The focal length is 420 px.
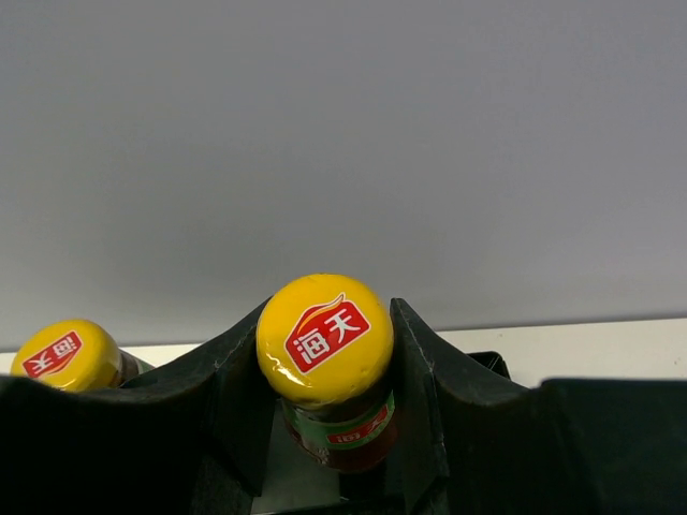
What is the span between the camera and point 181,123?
0.652 ft

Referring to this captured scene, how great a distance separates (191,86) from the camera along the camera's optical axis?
0.608 ft

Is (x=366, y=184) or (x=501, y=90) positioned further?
(x=366, y=184)

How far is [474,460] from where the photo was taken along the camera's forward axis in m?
0.05

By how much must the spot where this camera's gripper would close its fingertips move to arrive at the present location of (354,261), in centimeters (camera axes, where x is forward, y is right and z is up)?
(13.9, 0.7, 1.4)

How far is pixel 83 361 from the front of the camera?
0.15 m

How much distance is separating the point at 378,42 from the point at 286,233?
0.12m

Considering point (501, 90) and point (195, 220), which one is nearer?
point (501, 90)

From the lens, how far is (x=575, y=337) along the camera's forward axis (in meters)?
0.36

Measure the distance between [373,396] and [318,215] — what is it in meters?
0.16

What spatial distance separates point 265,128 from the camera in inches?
7.99

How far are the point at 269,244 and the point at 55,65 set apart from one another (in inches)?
5.46

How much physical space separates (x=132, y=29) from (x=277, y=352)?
0.15 meters

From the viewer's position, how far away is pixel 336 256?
0.28m

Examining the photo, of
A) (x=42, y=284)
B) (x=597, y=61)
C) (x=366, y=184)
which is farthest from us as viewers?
(x=42, y=284)

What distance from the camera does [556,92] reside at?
0.645 ft

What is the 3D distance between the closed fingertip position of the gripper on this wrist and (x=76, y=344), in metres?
0.10

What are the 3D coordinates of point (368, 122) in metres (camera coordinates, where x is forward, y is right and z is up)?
(0.204, 0.008, 0.064)

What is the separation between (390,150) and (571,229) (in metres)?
0.14

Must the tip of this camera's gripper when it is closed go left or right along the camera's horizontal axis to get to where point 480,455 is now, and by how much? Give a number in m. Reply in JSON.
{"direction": "right", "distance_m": 0.019}

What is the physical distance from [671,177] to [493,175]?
106 mm

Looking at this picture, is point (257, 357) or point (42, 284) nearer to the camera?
point (257, 357)

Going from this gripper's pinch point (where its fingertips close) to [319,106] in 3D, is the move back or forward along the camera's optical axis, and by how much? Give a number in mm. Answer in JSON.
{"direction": "forward", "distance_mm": 47}

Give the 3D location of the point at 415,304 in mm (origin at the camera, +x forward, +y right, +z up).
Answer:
(332, 50, -38)

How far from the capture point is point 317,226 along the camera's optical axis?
258 millimetres

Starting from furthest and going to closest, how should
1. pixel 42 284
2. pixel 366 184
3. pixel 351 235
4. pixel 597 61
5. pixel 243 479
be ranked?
pixel 42 284 → pixel 351 235 → pixel 366 184 → pixel 597 61 → pixel 243 479

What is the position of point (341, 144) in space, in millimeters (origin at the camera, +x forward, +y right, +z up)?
(212, -5, 56)
